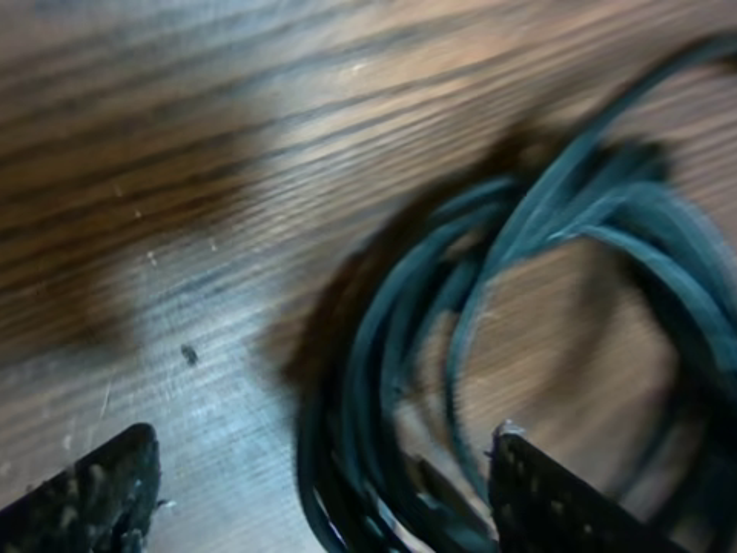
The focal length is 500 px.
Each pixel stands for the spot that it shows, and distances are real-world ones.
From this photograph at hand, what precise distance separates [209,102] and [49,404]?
7.4 centimetres

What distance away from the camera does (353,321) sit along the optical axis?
0.124 metres

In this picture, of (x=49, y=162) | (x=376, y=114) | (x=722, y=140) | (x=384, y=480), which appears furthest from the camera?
(x=722, y=140)

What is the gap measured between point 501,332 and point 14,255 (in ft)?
0.400

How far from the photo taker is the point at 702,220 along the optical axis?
0.535ft

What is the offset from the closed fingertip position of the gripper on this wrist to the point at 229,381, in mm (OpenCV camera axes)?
(-26, -8, 24)

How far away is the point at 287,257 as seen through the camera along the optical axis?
114mm

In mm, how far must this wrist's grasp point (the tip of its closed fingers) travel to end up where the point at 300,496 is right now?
52

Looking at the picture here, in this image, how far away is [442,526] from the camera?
0.132 meters

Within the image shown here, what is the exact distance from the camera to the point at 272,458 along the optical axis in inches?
5.18

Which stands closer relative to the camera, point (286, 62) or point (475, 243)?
point (286, 62)

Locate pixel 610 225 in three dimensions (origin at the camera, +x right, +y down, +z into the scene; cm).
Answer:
(6.6, -1.4, 14.1)

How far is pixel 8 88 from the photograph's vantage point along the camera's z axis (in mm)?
83

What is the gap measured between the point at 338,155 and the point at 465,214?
3.5 centimetres

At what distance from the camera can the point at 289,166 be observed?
0.107 m

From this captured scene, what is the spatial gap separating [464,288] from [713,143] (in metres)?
0.090

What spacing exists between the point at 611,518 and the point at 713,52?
134 mm

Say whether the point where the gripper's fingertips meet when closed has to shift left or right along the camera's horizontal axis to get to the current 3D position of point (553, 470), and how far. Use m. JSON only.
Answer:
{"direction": "right", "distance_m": 0.036}

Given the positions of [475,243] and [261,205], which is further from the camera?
[475,243]

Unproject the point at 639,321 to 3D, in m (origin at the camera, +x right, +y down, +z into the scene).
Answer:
(0.088, 0.015, 0.169)

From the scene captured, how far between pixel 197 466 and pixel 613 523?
0.318 feet

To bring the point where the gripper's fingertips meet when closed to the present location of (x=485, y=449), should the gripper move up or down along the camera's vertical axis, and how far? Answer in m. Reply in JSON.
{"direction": "down", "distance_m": 0.021}

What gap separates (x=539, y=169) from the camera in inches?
5.10

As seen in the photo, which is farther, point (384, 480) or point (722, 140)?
point (722, 140)

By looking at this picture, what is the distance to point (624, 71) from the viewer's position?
132mm

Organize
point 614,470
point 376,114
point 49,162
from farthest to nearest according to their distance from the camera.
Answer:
1. point 614,470
2. point 376,114
3. point 49,162

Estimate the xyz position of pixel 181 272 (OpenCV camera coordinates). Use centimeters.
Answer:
(-4.1, -0.1, 10.6)
